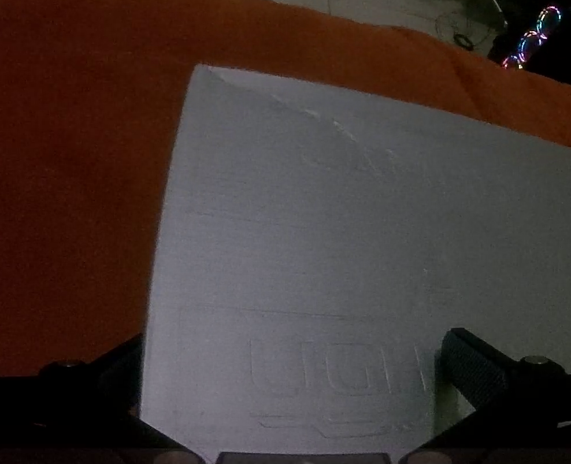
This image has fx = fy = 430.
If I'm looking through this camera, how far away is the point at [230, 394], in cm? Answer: Depth: 11.3 centimeters.
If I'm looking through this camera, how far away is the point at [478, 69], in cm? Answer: Depth: 58.7 centimeters.
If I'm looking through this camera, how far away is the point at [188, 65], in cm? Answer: Depth: 46.3 centimeters.
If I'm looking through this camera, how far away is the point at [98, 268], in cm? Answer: Depth: 34.1 centimeters.
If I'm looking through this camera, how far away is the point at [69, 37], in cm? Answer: Depth: 44.4 centimeters.
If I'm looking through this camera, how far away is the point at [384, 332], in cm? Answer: Depth: 13.4 centimeters.
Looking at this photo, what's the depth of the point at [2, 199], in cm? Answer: Close to 34.3 centimeters.
